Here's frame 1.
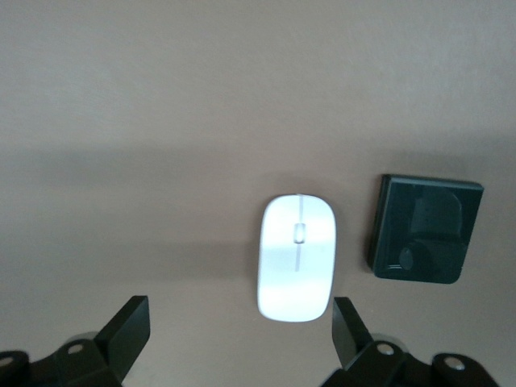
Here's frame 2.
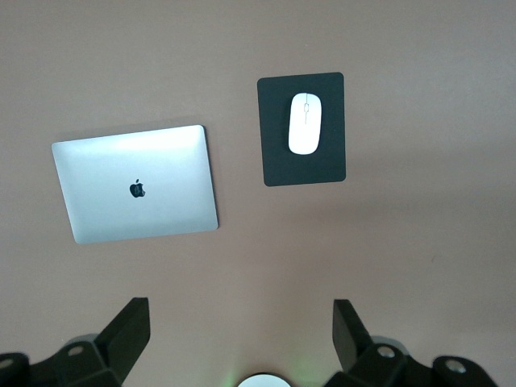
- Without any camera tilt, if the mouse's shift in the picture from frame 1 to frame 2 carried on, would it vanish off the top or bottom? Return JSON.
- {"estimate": "top"}
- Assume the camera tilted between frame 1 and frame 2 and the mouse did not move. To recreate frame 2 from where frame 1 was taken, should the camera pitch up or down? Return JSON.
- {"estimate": "down"}
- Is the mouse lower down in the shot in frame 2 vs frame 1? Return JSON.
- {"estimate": "no"}
